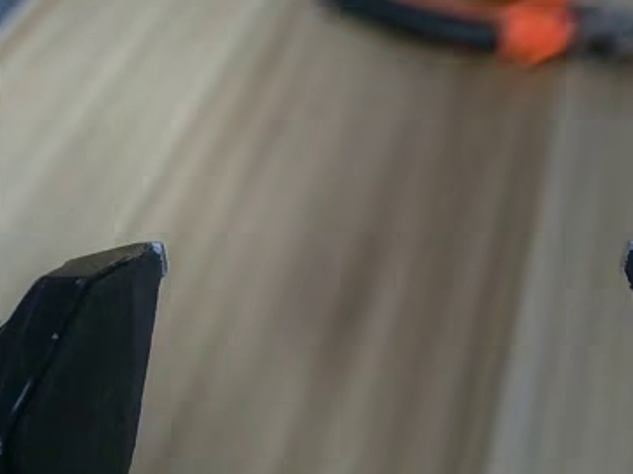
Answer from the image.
Looking at this photo, what's the depth of point <619, 66>?
278 millimeters
Estimate the camera's range to point <291, 296>.
231 millimeters
Of point <397, 397> and point <455, 199>, which is a longer way from the camera?
Point <455, 199>
How far from the camera would you say point <81, 194> is?
256 millimeters
Which one is deeper in the image, point <455, 55> or point <358, 274>?
Point <455, 55>
